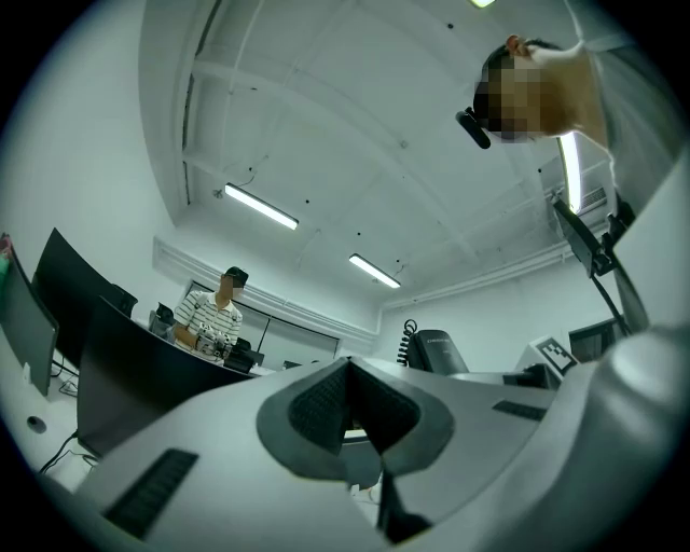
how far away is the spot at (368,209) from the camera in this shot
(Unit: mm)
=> 2568 mm
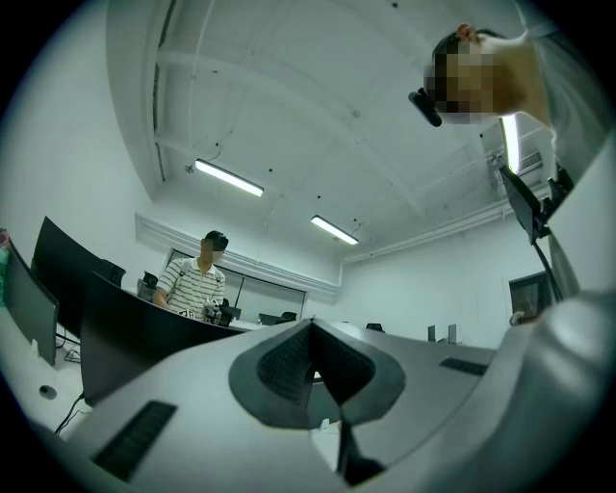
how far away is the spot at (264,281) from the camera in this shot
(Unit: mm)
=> 3626 mm
